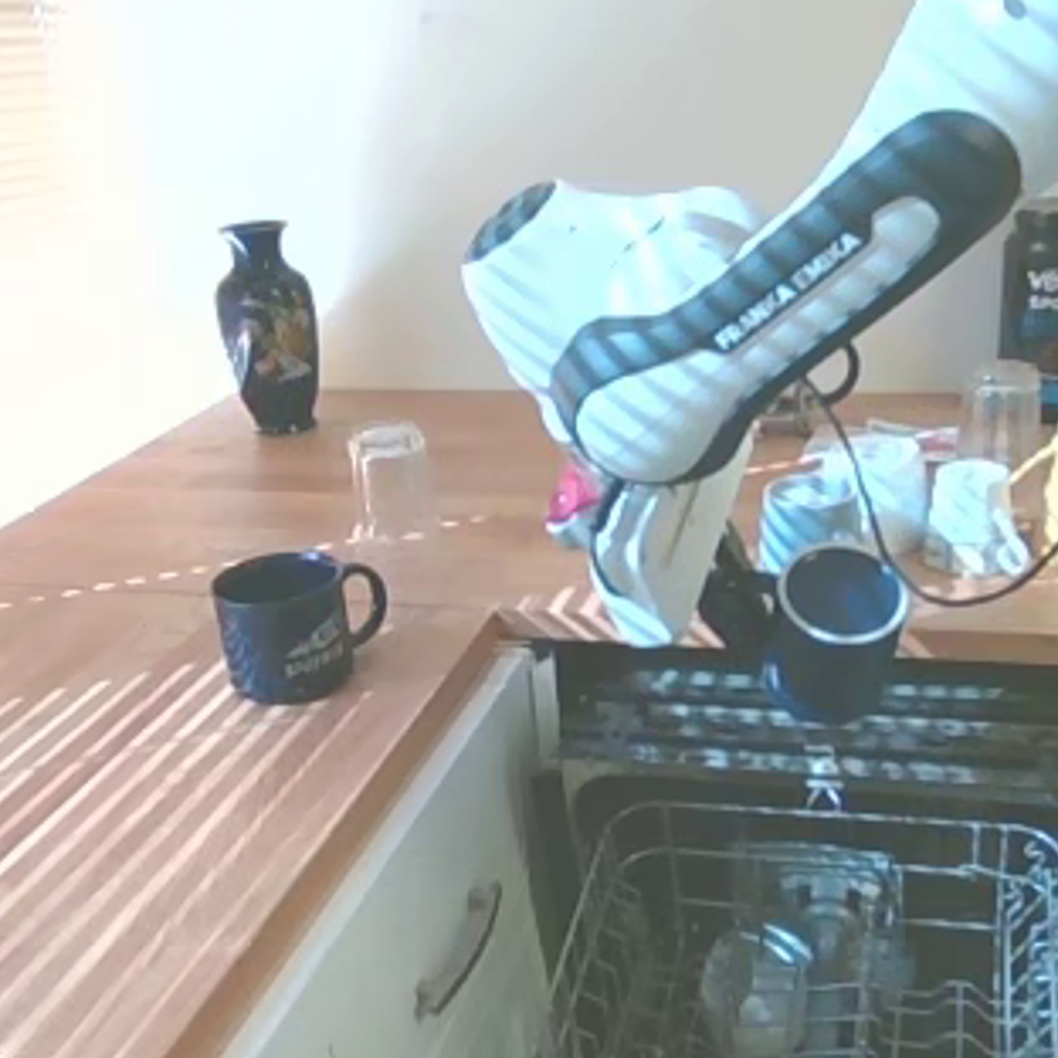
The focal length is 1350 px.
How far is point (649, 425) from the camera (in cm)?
66.6
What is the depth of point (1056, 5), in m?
0.536
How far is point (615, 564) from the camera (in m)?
0.805
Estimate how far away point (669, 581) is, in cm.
82.8
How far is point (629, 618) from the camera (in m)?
0.827
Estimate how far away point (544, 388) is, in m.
0.789
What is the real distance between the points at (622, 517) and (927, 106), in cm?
32.5
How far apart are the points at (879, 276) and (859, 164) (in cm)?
4.9
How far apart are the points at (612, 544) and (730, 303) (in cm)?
22.0
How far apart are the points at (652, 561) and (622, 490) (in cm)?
4.7
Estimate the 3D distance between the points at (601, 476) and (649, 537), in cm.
4.9
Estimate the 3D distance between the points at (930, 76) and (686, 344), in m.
0.157
